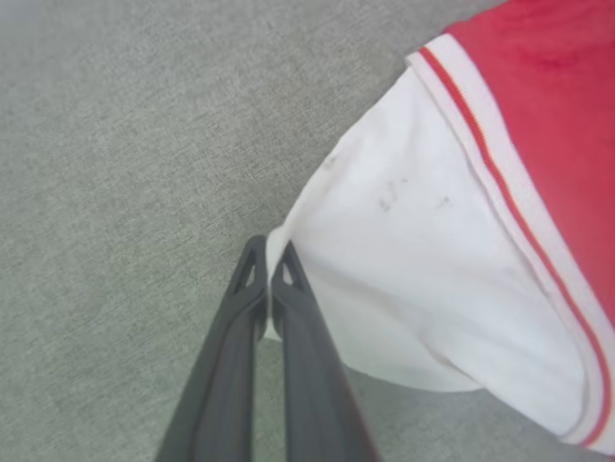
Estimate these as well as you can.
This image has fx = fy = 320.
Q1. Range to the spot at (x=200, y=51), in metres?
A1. 0.142 m

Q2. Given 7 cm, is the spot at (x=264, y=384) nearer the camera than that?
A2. no

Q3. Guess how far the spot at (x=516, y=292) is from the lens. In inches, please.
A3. 4.6 in

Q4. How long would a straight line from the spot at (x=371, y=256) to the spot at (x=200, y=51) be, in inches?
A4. 4.8 in

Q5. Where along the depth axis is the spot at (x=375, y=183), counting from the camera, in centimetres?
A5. 12.5 cm

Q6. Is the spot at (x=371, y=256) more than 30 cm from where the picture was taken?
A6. no

